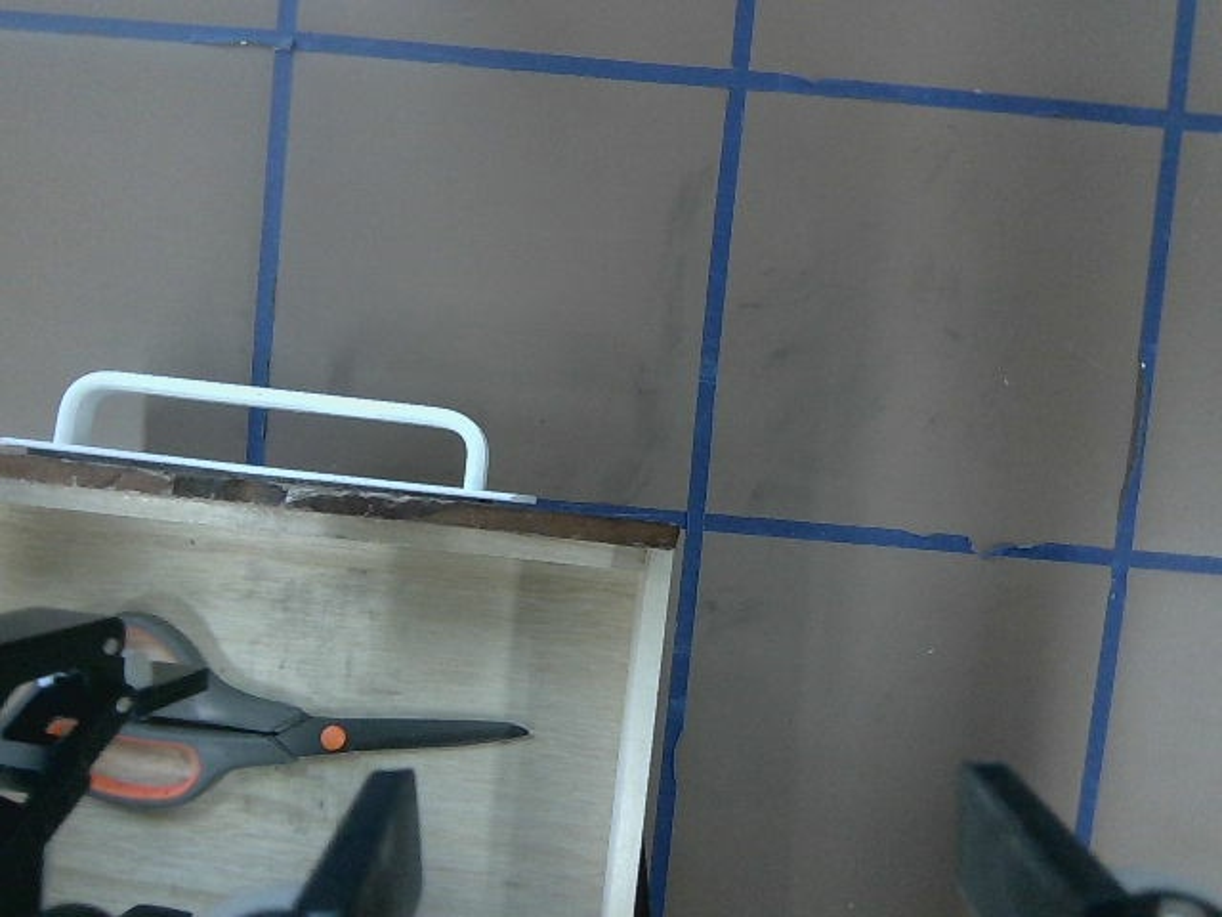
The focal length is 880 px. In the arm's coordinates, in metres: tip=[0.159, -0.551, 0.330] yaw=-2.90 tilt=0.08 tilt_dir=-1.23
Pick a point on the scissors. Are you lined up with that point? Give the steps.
Scissors: pixel (167, 755)
Going straight down, the gripper lands at: (652, 605)
Offset right in the image ≈ -0.204 m
Offset up in the image ≈ -0.067 m
Image right, in the arm's axes = (cos(yaw), sin(yaw)) = (cos(-2.90), sin(-2.90)) = (-0.971, -0.239)
Image up, in the arm's axes = (-sin(yaw), cos(yaw)) = (0.239, -0.971)
Move = offset right * image right + offset up * image up = -0.204 * (-0.971, -0.239) + (-0.067) * (0.239, -0.971) = (0.182, 0.114) m
Goal = tip + move = (0.159, -0.551) + (0.182, 0.114) = (0.341, -0.437) m
Distance to move = sqrt(0.182^2 + 0.114^2) = 0.215 m
Lined up (within 0.02 m)? 0.215 >= 0.02, so no
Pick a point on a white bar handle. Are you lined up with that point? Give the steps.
White bar handle: pixel (79, 405)
Going straight down, the gripper lands at: (652, 605)
Offset right in the image ≈ -0.224 m
Offset up in the image ≈ 0.079 m
Image right, in the arm's axes = (cos(yaw), sin(yaw)) = (cos(-2.90), sin(-2.90)) = (-0.971, -0.239)
Image up, in the arm's axes = (-sin(yaw), cos(yaw)) = (0.239, -0.971)
Move = offset right * image right + offset up * image up = -0.224 * (-0.971, -0.239) + 0.079 * (0.239, -0.971) = (0.236, -0.023) m
Goal = tip + move = (0.159, -0.551) + (0.236, -0.023) = (0.395, -0.574) m
Distance to move = sqrt(0.236^2 + (-0.023)^2) = 0.237 m
Lined up (within 0.02 m)? 0.237 >= 0.02, so no
